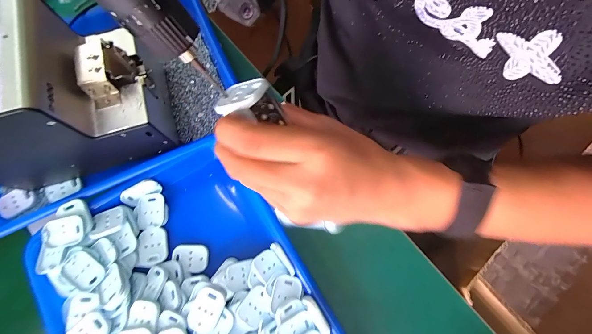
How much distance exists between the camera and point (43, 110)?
226 millimetres

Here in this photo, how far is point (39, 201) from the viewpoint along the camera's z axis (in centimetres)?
33.6

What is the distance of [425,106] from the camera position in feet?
0.859

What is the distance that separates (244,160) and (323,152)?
49mm

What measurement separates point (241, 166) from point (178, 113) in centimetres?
23.4

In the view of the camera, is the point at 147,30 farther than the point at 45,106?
No

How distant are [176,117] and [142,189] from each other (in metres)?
0.101

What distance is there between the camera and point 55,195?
337 millimetres

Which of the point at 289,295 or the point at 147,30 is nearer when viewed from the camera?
the point at 147,30

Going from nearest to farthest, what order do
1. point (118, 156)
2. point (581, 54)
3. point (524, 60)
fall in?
point (581, 54)
point (524, 60)
point (118, 156)

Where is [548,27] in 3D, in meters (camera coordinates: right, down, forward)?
(0.128, -0.070, 0.145)

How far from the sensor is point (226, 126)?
173 mm

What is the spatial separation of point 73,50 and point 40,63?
0.060 meters

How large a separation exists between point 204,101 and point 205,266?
0.204 m

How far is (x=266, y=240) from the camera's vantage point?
1.071ft

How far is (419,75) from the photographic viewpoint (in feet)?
0.838

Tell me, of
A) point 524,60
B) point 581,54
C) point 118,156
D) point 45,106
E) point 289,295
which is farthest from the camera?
point 118,156

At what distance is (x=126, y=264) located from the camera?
0.309m

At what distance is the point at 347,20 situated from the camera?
298 mm

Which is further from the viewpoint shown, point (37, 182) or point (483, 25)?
point (37, 182)

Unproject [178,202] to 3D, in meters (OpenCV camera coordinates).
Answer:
(-0.141, 0.043, 0.343)

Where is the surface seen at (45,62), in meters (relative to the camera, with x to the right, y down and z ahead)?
(-0.217, -0.090, 0.246)

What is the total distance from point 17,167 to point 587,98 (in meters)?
0.485
